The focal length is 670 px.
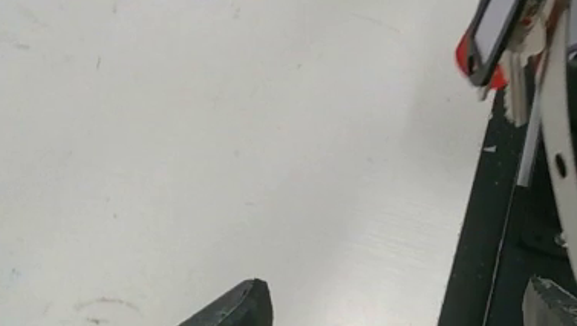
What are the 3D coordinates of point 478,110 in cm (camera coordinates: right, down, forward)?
(17.5, -4.9, 59.9)

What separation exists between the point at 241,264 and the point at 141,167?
0.392 ft

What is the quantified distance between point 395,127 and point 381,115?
1.7 centimetres

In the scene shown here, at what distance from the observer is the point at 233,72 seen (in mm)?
620

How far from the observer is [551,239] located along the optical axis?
51.2cm

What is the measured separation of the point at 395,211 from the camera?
1.764ft

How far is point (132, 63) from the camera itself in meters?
0.626

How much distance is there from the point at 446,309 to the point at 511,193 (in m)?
0.128

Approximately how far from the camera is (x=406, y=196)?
0.546 meters

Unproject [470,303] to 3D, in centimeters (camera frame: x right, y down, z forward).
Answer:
(14.0, 10.8, 49.1)

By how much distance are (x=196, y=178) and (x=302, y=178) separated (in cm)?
8.4

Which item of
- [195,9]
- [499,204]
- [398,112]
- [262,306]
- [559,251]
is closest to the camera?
[262,306]

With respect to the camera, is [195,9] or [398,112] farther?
[195,9]

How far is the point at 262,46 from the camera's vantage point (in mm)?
638

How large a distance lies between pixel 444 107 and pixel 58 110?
33.0 centimetres

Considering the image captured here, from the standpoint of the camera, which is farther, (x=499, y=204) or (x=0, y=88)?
(x=0, y=88)

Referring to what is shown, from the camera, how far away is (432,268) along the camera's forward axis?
0.508 m

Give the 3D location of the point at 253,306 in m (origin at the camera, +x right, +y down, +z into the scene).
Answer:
(-0.006, 0.028, 0.129)

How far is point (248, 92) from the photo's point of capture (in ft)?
1.992

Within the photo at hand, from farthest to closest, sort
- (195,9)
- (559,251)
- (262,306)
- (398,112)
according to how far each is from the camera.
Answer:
(195,9)
(398,112)
(559,251)
(262,306)

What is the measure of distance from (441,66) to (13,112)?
1.224ft

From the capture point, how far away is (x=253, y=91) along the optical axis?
609 millimetres
